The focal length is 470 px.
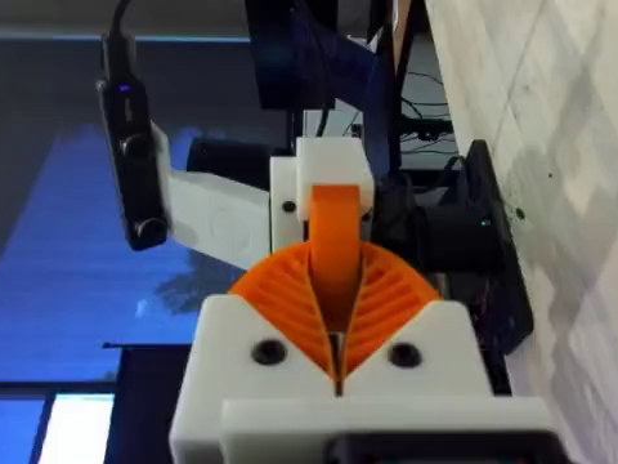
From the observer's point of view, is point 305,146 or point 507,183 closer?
point 305,146

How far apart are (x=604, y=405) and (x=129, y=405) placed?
2.20 metres

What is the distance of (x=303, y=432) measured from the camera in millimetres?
90

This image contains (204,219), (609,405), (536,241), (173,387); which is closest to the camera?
(609,405)

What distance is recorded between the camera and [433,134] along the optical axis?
1153 mm

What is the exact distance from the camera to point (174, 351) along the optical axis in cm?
223.0

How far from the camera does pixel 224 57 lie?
353.2cm

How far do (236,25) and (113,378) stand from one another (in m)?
2.64

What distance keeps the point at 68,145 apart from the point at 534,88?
10.447 feet

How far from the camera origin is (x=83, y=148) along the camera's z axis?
3015mm

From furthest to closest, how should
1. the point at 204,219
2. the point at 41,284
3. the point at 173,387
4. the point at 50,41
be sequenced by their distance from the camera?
the point at 50,41 → the point at 41,284 → the point at 173,387 → the point at 204,219

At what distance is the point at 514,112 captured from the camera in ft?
1.30

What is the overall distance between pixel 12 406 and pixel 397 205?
108.16 inches

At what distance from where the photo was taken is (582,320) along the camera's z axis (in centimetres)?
29.3

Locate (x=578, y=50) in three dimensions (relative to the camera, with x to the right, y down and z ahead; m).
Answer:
(0.177, -0.119, 0.301)

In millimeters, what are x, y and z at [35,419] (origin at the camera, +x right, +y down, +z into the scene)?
(-1358, 932, 2398)

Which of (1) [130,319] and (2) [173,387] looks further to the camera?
(1) [130,319]

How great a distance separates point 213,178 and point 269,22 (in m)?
1.39

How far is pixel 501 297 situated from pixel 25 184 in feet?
10.30

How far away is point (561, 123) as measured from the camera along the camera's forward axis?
0.32 metres

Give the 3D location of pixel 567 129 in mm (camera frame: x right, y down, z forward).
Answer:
(177, -70, 314)

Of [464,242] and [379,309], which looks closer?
[379,309]

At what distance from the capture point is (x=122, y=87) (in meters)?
0.30
